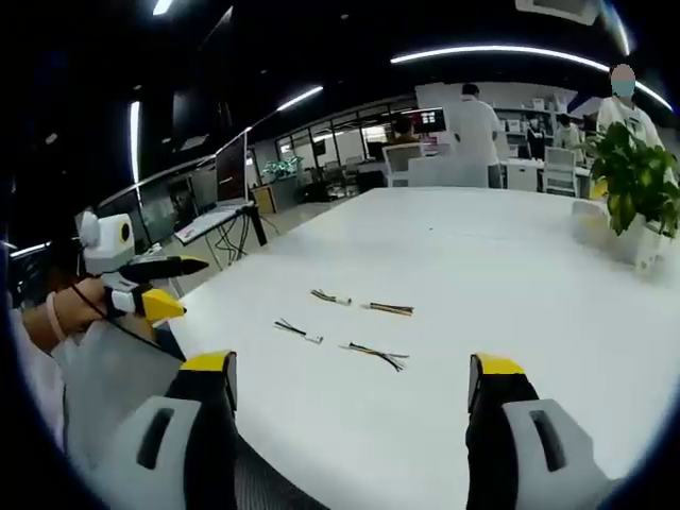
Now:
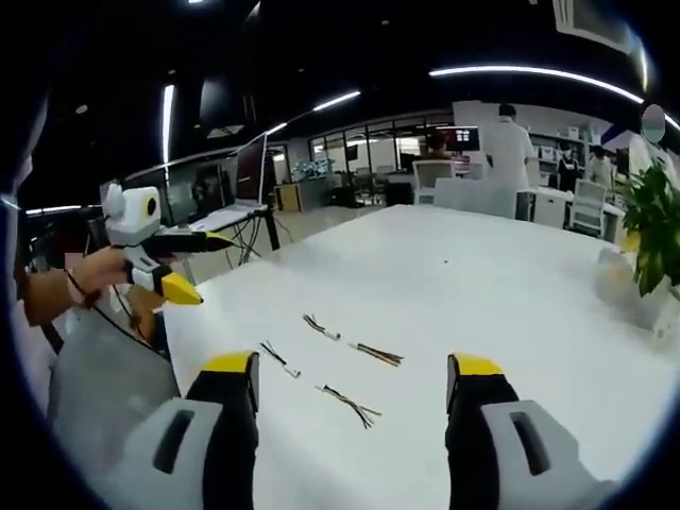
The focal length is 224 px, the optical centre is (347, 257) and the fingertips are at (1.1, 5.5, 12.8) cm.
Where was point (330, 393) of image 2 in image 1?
[357, 349]
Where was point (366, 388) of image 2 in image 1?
[387, 338]
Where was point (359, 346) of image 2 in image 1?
[371, 305]
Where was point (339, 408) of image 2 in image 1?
[367, 359]
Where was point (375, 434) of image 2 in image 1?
[408, 374]
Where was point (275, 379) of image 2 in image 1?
[298, 348]
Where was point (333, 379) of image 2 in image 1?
[355, 337]
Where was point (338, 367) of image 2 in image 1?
[356, 326]
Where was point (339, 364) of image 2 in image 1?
[357, 324]
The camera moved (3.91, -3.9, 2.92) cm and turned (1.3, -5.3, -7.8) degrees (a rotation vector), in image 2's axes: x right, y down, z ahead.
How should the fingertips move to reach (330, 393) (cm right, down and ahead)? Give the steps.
Same point in image 1: (357, 349)
Lens distortion: too large to triangulate
Depth: about 23.3 cm
Right of the camera: about -2.0 cm
Down from the camera: about 16.4 cm
From the fingertips = (right, down, depth) - fingertips = (-2.0, 16.4, 23.3) - (1.1, 5.5, 12.8) = (-3.1, 10.9, 10.5) cm
Between the fingers? no
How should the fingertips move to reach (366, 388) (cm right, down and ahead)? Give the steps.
Same point in image 1: (387, 338)
Lens distortion: too large to triangulate
Depth: about 23.6 cm
Right of the camera: about 2.2 cm
Down from the camera: about 15.8 cm
From the fingertips = (right, down, depth) - fingertips = (2.2, 15.8, 23.6) - (1.1, 5.5, 12.8) = (1.1, 10.3, 10.8) cm
Between the fingers? no
